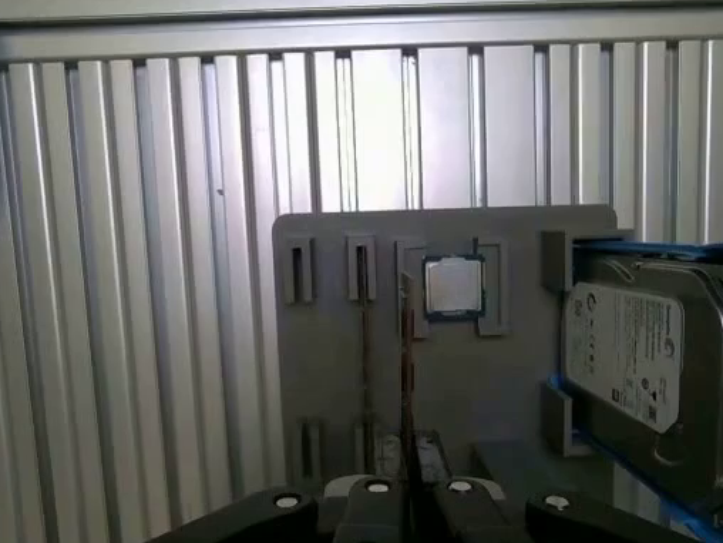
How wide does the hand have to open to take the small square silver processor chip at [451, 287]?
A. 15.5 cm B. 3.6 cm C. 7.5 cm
B
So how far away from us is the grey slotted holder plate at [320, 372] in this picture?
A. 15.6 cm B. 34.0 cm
B
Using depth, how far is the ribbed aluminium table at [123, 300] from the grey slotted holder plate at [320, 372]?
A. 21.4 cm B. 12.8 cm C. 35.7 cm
B
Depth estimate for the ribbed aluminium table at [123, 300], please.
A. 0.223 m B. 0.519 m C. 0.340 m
C
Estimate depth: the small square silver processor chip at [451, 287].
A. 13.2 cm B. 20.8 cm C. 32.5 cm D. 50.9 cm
C
